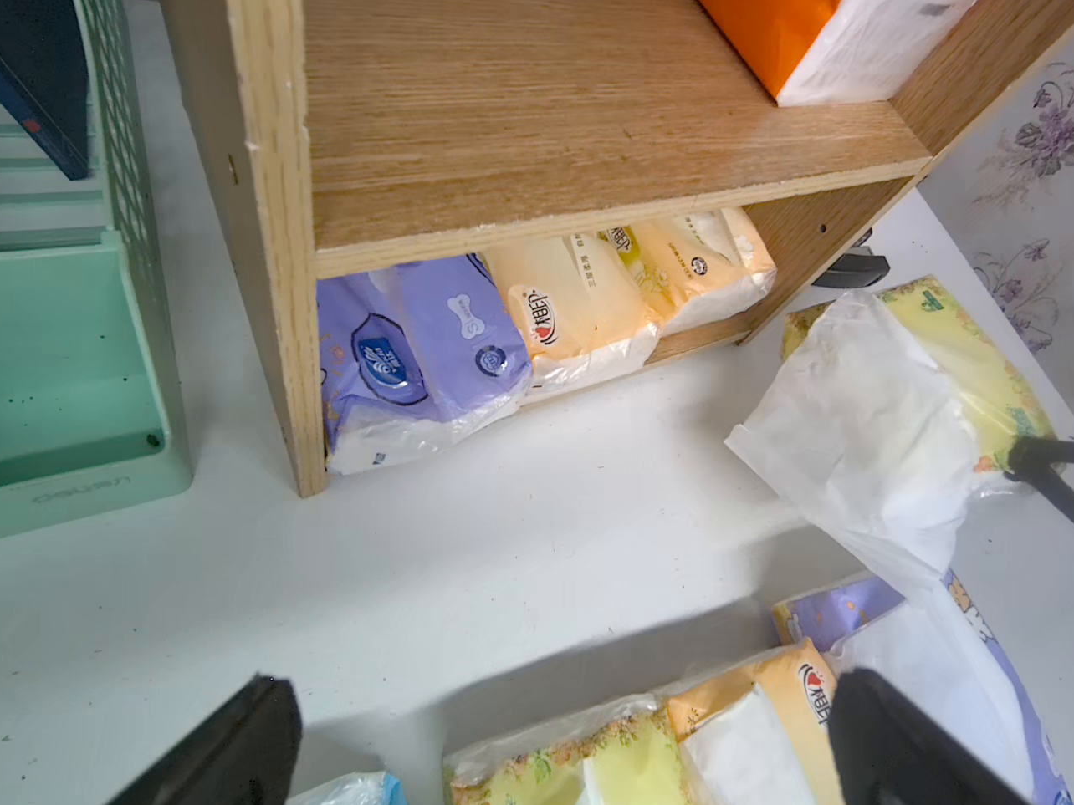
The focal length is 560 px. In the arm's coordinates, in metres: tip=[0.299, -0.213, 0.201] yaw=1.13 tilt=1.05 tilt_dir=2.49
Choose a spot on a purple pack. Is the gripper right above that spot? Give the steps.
Purple pack: at (825, 614)
Spot straight below the gripper: (420, 727)
Gap right in the image ≈ 0.194 m
Gap up in the image ≈ 0.047 m
Image right, in the arm's axes = (cos(yaw), sin(yaw)) = (cos(1.13), sin(1.13)) = (0.427, 0.904)
Image up, in the arm's axes = (-sin(yaw), cos(yaw)) = (-0.904, 0.427)
Move = gap right × image right + gap up × image up = 0.194 × (0.427, 0.904) + 0.047 × (-0.904, 0.427) = (0.040, 0.195) m
Target = tip + move = (0.299, -0.213) + (0.040, 0.195) = (0.339, -0.018) m
Distance to move = √(0.040² + 0.195²) = 0.199 m
Lined up (within 0.02 m)? 0.199 ≥ 0.02, so no
